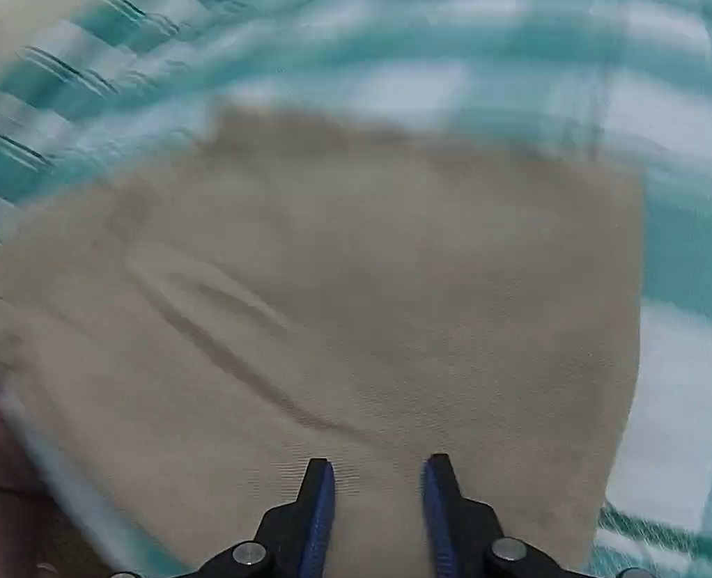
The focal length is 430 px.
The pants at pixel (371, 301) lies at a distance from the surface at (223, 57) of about 0.484 m.
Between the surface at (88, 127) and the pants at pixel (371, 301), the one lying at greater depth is the surface at (88, 127).
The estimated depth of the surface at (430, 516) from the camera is 0.101 m.
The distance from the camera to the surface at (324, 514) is 0.100 m.
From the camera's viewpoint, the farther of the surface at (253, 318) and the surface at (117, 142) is the surface at (117, 142).
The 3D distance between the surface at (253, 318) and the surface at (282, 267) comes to 0.028 m.
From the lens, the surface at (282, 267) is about 0.193 m away.
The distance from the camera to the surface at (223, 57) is 0.486 m.
